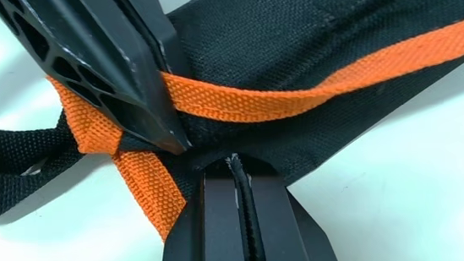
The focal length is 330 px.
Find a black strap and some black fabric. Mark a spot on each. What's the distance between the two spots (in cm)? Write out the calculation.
Black strap: at (13, 162), depth ~ 10.7 cm
Black fabric: at (312, 6), depth ~ 9.5 cm
Gap in the image plane ~ 10.4 cm
Depth gap = 10.7 - 9.5 = 1.2 cm
Total distance = sqrt(gap in the image plane**2 + depth gap**2) = sqrt(10.4**2 + 1.2**2) = 10.5 cm
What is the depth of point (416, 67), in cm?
8.7
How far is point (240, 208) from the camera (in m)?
0.07
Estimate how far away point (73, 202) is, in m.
0.10
